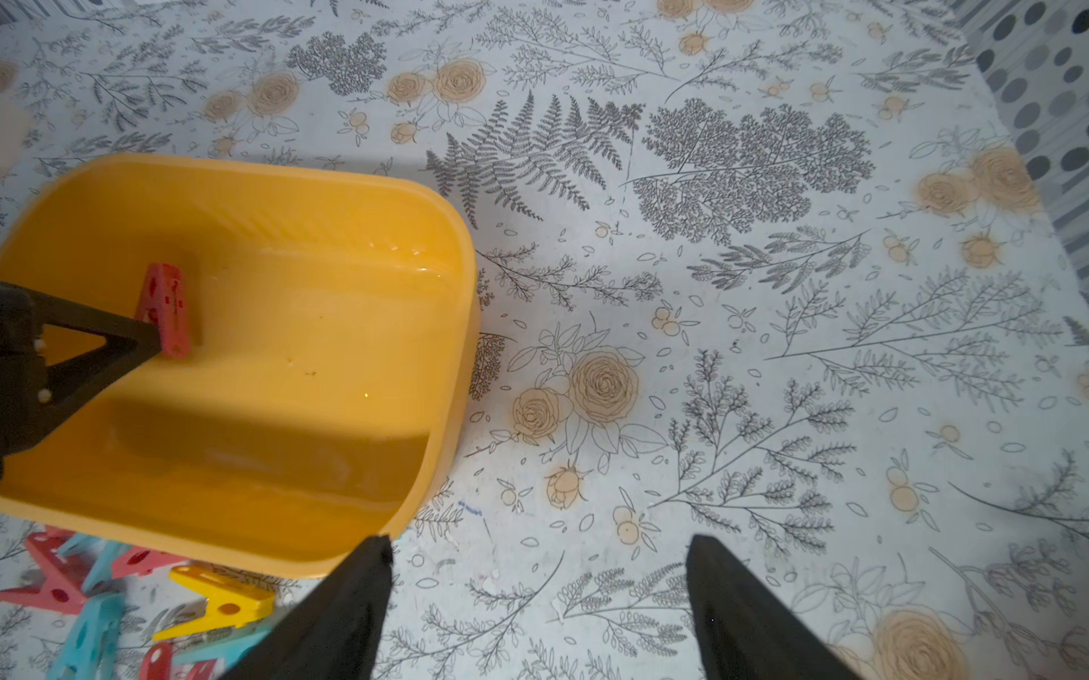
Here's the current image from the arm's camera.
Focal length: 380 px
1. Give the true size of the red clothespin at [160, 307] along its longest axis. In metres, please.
Estimated 0.055m.
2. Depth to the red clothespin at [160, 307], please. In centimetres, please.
Depth: 23.0cm.
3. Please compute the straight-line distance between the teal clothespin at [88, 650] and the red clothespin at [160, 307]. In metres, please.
Looks like 0.168m.
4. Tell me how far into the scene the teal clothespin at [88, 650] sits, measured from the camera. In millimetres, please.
I'd estimate 191mm.
